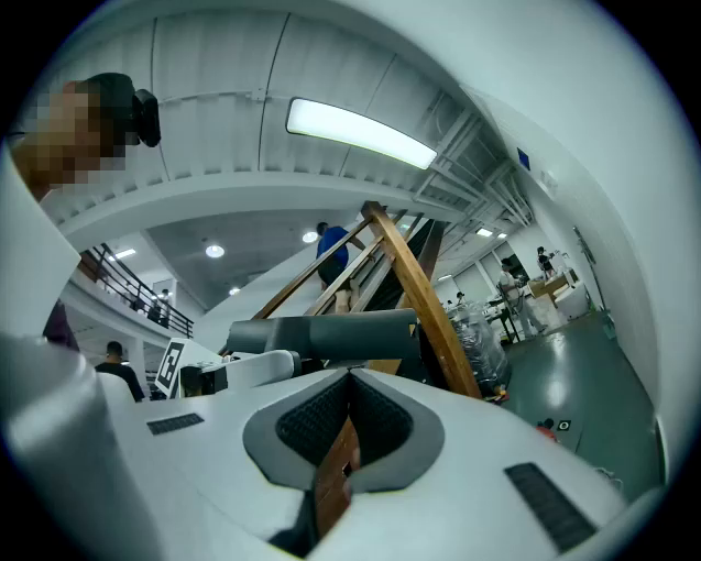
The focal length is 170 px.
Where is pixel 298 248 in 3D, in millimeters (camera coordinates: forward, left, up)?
(2452, 790, 498)

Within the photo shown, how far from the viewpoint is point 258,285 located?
2.172 metres

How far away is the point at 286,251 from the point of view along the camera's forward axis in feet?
7.758

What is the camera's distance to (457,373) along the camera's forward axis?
955 millimetres

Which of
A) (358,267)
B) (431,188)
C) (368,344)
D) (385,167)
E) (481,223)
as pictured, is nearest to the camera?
(368,344)

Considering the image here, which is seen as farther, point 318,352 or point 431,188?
point 431,188

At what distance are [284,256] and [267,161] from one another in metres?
1.554

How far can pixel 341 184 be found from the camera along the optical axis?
1367 mm

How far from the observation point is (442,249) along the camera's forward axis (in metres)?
3.656

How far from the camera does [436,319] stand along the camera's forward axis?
1083 millimetres

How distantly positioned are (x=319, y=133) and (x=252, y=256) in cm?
186.2

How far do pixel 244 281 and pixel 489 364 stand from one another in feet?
10.591

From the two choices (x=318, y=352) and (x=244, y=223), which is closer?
(x=318, y=352)

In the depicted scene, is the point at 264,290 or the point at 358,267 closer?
the point at 358,267

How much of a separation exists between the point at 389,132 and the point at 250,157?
3.304 feet

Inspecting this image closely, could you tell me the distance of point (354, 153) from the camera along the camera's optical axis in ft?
4.144

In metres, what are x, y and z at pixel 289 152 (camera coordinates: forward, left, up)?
(1.066, 0.469, 0.999)

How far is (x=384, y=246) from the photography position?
55.41 inches

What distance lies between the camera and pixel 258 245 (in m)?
2.024

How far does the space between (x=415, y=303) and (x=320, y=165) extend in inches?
55.10

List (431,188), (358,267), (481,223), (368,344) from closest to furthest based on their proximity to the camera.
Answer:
(368,344) < (358,267) < (431,188) < (481,223)

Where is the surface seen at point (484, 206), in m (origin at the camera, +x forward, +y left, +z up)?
(2.237, -2.279, 1.275)

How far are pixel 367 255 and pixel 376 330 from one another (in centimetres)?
109.3
